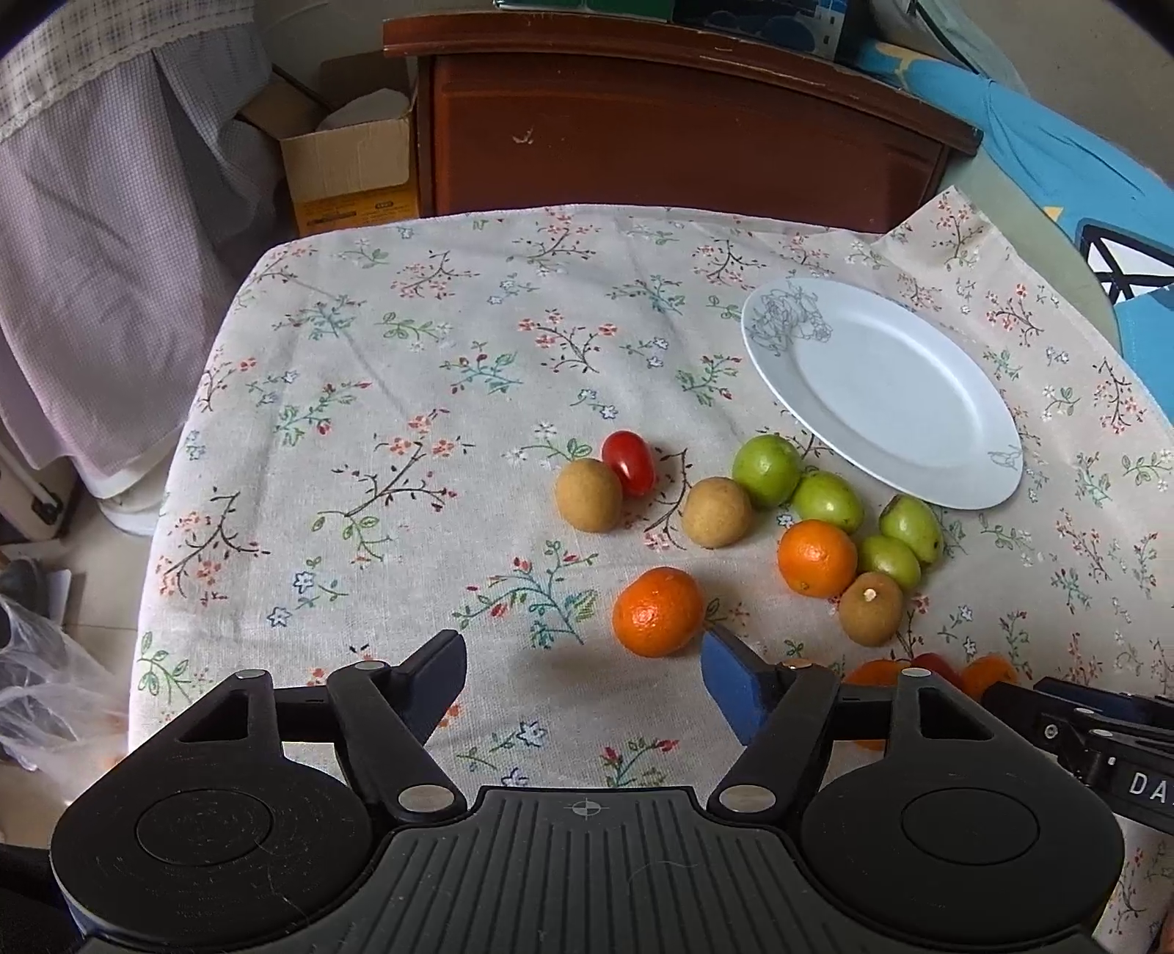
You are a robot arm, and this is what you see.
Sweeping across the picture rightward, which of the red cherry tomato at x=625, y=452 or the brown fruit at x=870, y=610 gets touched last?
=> the brown fruit
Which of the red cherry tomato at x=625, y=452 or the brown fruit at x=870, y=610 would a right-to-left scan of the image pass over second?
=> the red cherry tomato
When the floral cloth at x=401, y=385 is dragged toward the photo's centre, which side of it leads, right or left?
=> right
